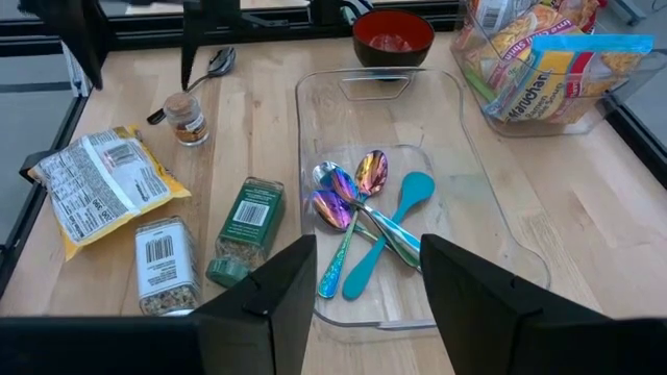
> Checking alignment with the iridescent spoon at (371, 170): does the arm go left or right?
right
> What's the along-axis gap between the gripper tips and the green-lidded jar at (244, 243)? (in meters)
0.171 meters
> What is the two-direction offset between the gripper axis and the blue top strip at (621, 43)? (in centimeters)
right 27.8 centimeters and up 7.5 centimeters
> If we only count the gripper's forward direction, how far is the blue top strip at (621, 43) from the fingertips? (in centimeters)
27.2 centimeters
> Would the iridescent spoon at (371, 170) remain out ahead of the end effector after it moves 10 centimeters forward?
yes
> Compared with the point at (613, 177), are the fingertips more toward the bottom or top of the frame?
bottom
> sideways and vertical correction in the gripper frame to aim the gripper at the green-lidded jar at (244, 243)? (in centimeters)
left 9.3 centimeters and down 9.6 centimeters
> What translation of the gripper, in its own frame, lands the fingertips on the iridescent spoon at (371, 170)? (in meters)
right 0.030 meters, down 0.058 meters and forward 0.268 meters
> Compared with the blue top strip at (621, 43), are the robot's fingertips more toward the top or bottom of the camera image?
bottom
